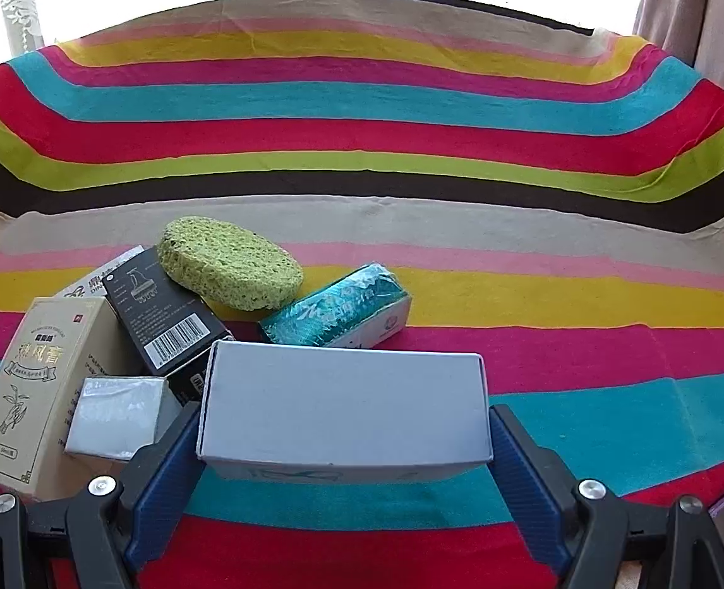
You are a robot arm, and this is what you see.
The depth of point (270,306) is 180 millimeters.
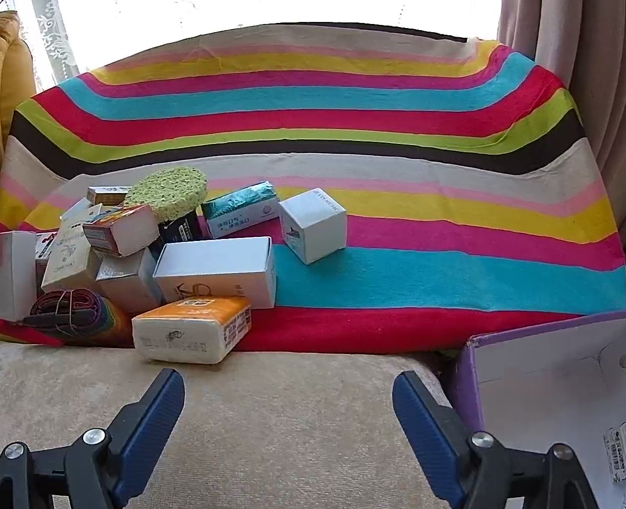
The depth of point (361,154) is 391 millimeters.
